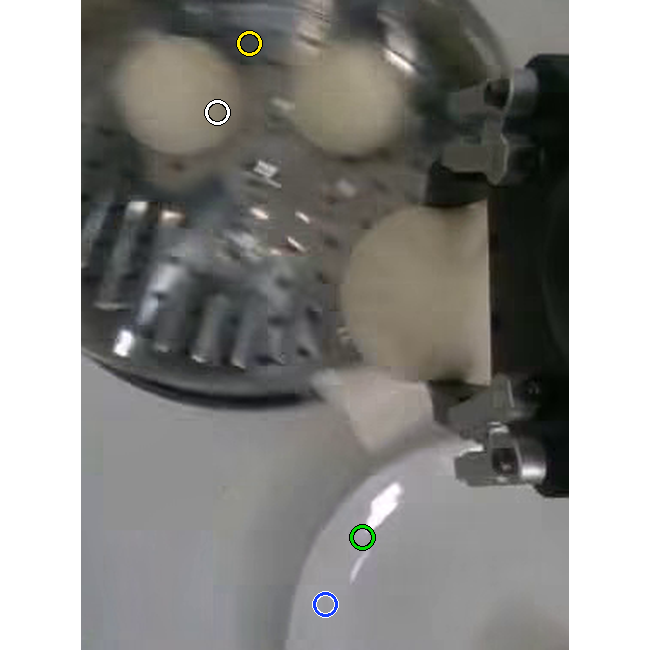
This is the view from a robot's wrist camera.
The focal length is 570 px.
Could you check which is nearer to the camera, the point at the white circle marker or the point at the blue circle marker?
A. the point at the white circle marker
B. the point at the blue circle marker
A.
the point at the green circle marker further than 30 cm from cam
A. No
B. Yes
B.
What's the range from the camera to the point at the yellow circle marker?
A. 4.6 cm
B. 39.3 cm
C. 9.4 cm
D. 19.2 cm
B.
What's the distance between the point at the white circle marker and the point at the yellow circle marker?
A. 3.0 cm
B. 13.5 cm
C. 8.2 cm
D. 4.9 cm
C.
